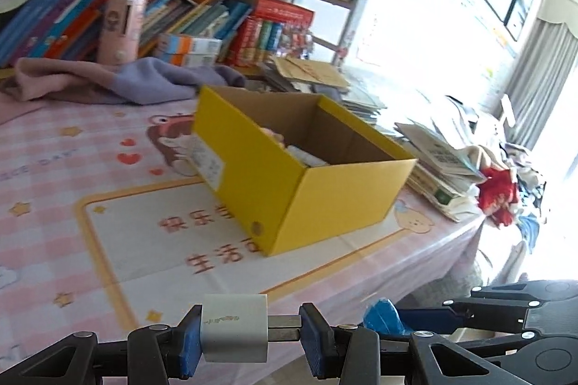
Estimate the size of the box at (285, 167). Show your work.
Real span: about 29.5 cm
Edges: (197, 108), (370, 225)
Apparent span = sqrt((370 - 197)^2 + (225 - 108)^2) = 209 px
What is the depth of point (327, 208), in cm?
39.0
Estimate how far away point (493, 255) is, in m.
1.324
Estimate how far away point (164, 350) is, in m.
0.094
